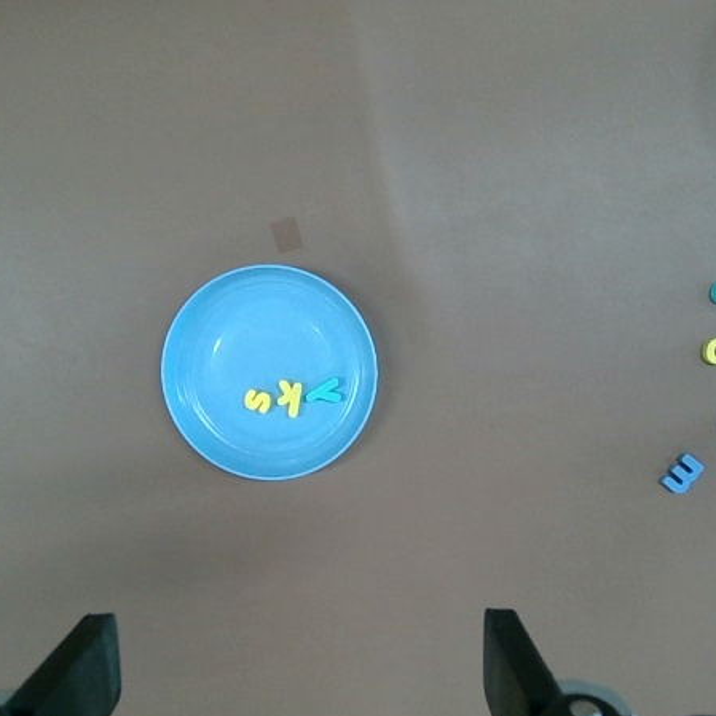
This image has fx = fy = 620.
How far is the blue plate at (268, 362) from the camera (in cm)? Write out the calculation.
Actual size: about 19.8 cm
Opposite edges: (161, 372), (377, 372)
Size in the image = 377 - 161 = 216 px
Depth = focal length * actual size / size in the image = 620 * 19.8 / 216 = 56.8 cm
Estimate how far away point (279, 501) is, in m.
0.605
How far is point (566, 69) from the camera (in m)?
0.556
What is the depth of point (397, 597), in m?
0.612
